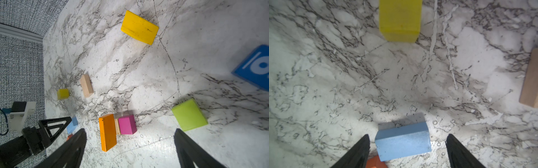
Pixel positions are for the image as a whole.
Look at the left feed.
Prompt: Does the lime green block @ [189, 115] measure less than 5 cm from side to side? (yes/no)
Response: Yes

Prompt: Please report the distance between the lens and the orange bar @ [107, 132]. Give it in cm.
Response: 18.0 cm

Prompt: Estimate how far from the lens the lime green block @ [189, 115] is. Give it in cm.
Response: 11.8 cm

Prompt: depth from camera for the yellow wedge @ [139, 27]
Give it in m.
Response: 0.153 m

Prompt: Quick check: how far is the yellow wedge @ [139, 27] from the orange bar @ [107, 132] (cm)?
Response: 18.5 cm

